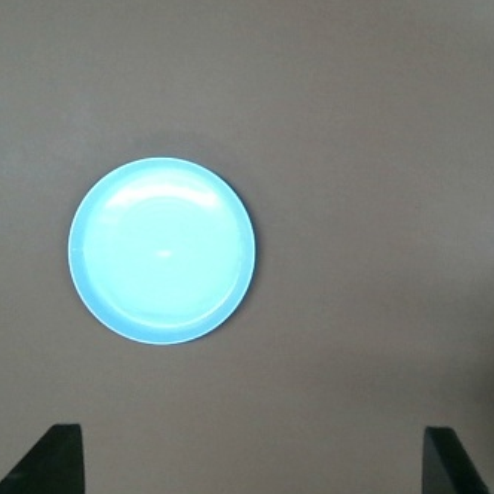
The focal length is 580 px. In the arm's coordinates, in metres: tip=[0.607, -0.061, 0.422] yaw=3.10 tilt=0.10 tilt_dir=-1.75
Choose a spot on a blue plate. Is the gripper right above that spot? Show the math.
Blue plate: pixel (162, 234)
Where the gripper would land: (274, 308)
Error right in the picture ~ -0.111 m
Error up in the picture ~ 0.077 m
Picture right, in the arm's axes = (cos(yaw), sin(yaw)) = (cos(3.10), sin(3.10)) = (-0.999, 0.042)
Picture up, in the arm's axes = (-sin(yaw), cos(yaw)) = (-0.042, -0.999)
Move = error right * picture right + error up * picture up = -0.111 * (-0.999, 0.042) + 0.077 * (-0.042, -0.999) = (0.108, -0.082) m
New position = tip + move = (0.607, -0.061) + (0.108, -0.082) = (0.715, -0.143) m
Distance to move = sqrt(0.108**2 + (-0.082)**2) = 0.136 m
Lined up (within 0.02 m)? 0.136 >= 0.02, so no
